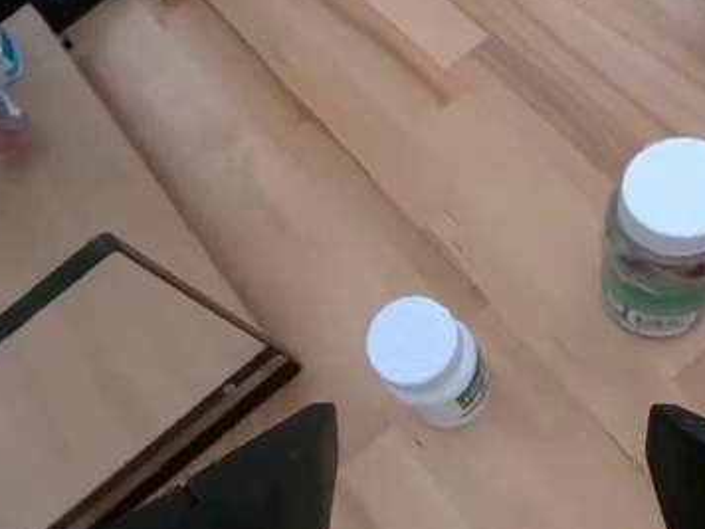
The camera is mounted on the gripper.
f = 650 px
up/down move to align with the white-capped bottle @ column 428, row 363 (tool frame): 6.6 cm down
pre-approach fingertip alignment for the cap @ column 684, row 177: 9.4 cm to the right / 1.6 cm up
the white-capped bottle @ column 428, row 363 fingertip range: 18.6 cm
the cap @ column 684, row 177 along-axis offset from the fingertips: 18.4 cm
